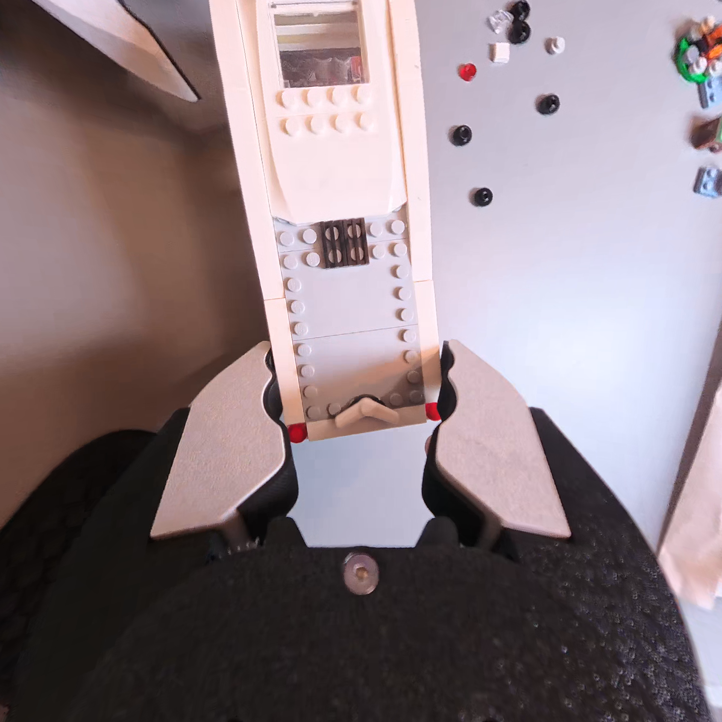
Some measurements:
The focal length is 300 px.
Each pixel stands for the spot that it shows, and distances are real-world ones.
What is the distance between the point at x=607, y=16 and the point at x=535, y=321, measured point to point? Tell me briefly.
About 18.2cm, straight-line.
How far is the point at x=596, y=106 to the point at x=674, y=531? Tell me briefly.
They're about 30.3cm apart.
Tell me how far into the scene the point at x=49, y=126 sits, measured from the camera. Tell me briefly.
15.8cm from the camera.
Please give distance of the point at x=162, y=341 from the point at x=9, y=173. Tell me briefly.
Close to 11.2cm.
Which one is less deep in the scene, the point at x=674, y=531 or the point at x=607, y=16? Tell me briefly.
That would be the point at x=607, y=16.
